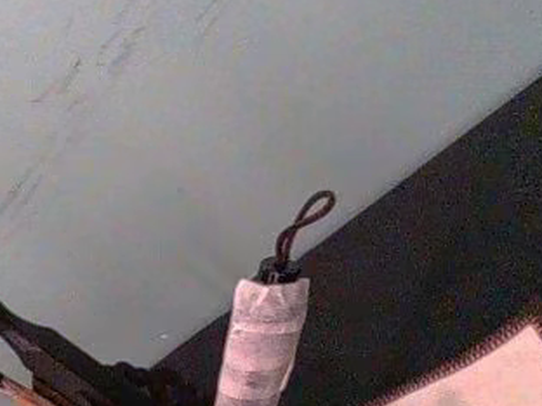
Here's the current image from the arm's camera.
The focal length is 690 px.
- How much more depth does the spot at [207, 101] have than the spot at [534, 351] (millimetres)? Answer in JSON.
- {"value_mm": 131}
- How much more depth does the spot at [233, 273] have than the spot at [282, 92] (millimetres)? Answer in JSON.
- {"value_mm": 65}
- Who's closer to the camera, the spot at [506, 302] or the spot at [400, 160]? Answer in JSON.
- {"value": "spot at [506, 302]"}
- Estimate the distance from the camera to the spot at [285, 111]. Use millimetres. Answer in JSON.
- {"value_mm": 396}
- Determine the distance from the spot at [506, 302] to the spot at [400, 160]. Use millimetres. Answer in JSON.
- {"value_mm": 139}
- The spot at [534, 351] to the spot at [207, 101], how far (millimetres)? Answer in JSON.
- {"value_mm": 216}
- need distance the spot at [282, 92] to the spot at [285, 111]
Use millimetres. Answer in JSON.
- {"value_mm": 12}
